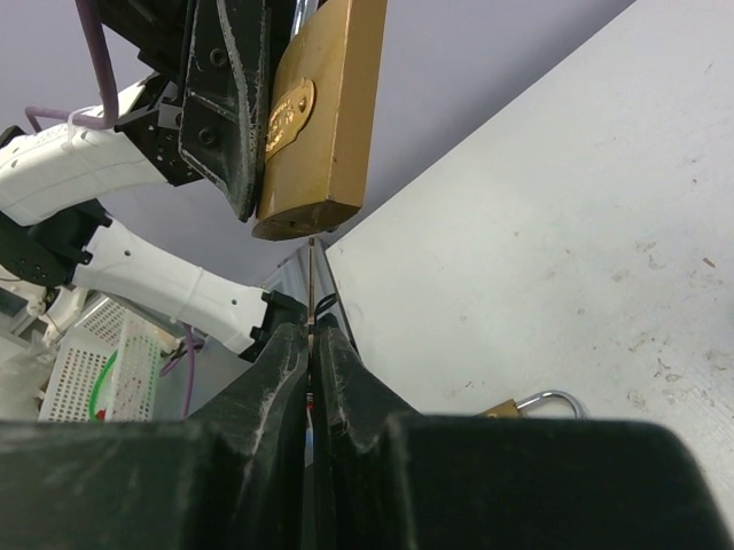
Between the spot at x=428, y=253 and the spot at x=34, y=327, what's the distance?
A) 6.029 meters
B) 2.773 meters
B) 2.773 meters
Is the spot at x=229, y=419 or is the spot at x=454, y=400 the farther one from the camera?
A) the spot at x=454, y=400
B) the spot at x=229, y=419
A) the spot at x=454, y=400
0.3 meters — is the spot at x=428, y=253 closer than that to the camera?
A) No
B) Yes
A) No
Give me the direct distance from the spot at x=148, y=234 to the spot at x=649, y=125.
A) 0.708 meters
B) 0.465 meters
A) 0.708 meters
I need the actual distance from the spot at x=229, y=419 to the spot at x=398, y=356, not the on-screen one.
A) 0.541 meters
B) 0.332 meters
A) 0.541 meters
Let me know the depth of the spot at x=148, y=234.
A) 1.219 meters
B) 0.784 meters
C) 1.896 meters
B) 0.784 meters
hey which is further back, the spot at x=34, y=327 or the spot at x=649, y=125
A) the spot at x=649, y=125
B) the spot at x=34, y=327
B) the spot at x=34, y=327
